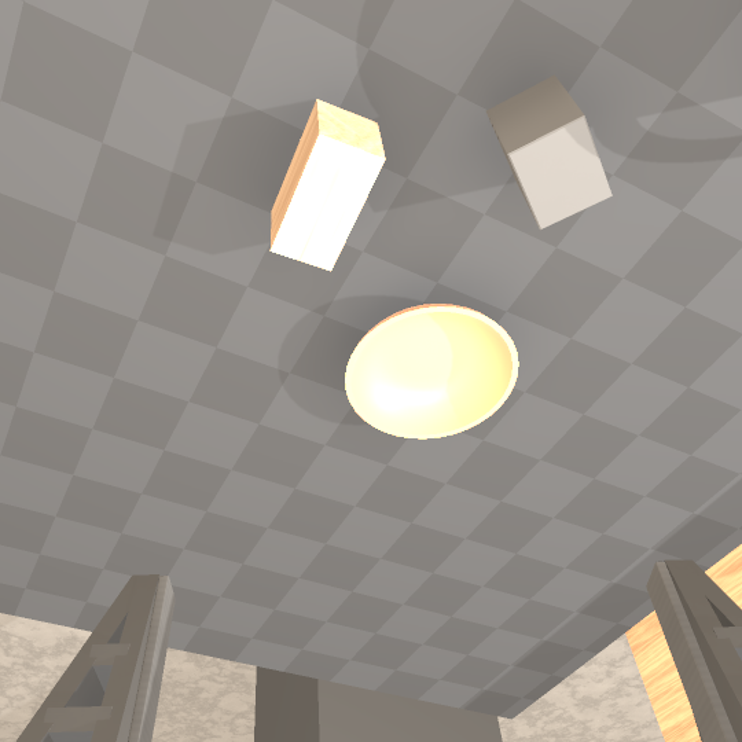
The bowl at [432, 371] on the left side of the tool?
no
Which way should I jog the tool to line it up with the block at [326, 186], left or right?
left
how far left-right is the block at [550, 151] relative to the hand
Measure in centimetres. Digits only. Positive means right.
7.2
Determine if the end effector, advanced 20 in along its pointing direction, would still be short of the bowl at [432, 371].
no
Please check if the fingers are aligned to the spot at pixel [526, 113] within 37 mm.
no
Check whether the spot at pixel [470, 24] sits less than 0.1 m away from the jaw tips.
no
